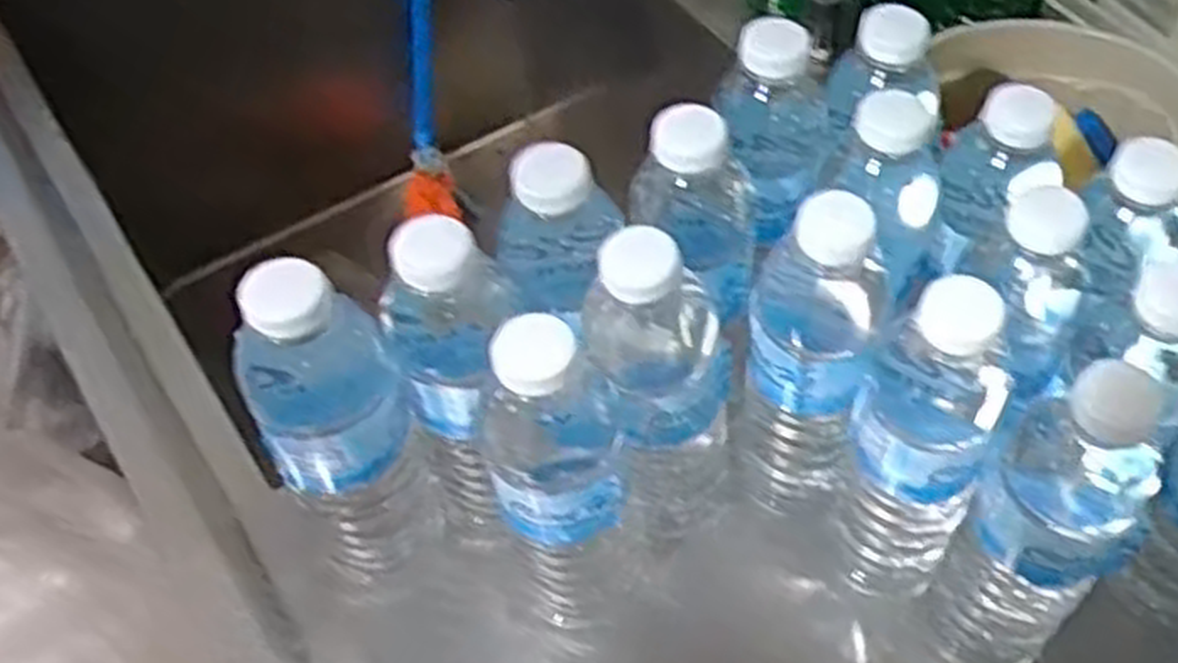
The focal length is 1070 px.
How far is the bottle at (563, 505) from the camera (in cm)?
47.5
